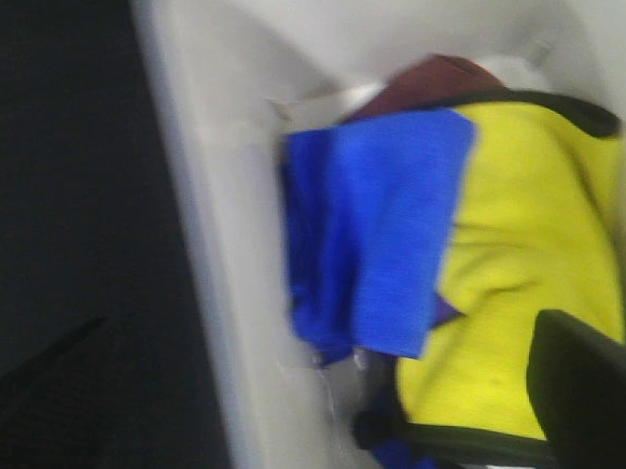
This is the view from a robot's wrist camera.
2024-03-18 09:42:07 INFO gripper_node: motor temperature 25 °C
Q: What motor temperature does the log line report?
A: The log line reports a motor temperature of 25 °C.
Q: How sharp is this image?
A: The image is rather soft and blurry, with little fine detail.
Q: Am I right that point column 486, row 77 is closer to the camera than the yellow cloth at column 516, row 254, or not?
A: nope
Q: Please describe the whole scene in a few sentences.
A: A white container with soft fabric items inside sits next to a very dark area on the left. A bright yellow item with black edging lies on the right, with a blue cloth beside it and a dark red one behind them. Part of a dark object, probably the gripper, shows at the right edge.
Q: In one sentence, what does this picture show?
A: It shows a white container holding several pieces of fabric, mainly blue and yellow, seen from above.
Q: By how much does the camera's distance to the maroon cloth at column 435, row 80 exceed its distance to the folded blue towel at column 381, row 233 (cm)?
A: 9.8 cm
